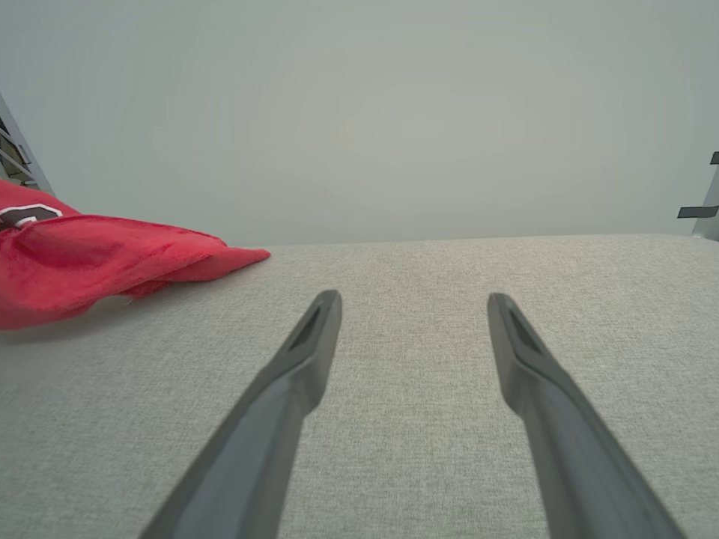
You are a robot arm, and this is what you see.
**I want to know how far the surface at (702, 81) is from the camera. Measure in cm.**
44.1

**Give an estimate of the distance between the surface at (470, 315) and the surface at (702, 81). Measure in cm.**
51.5

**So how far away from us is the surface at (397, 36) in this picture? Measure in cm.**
49.2

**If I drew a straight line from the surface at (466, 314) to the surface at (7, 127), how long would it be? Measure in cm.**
86.8

